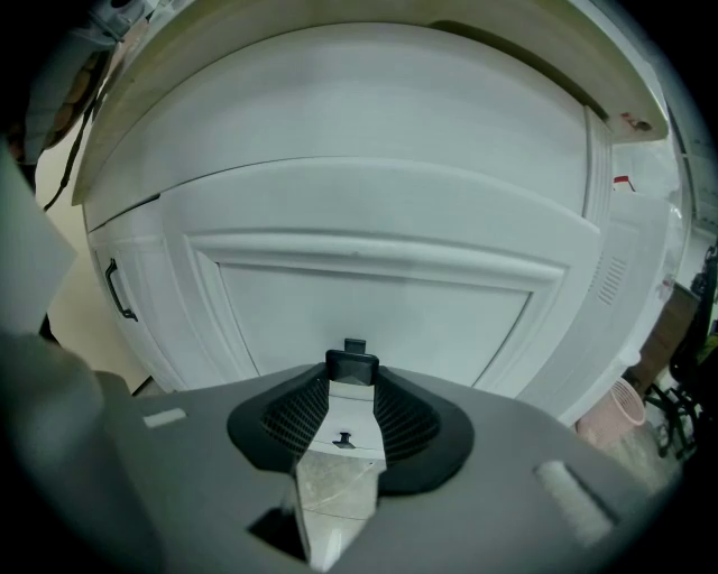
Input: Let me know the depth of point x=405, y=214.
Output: 9.4 cm
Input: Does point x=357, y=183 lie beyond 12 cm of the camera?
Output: No
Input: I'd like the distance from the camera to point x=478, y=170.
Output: 9.0 cm
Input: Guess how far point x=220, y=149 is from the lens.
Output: 10.9 cm
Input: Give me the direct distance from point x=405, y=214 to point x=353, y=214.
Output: 3.1 cm
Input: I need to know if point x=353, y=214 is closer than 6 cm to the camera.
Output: No
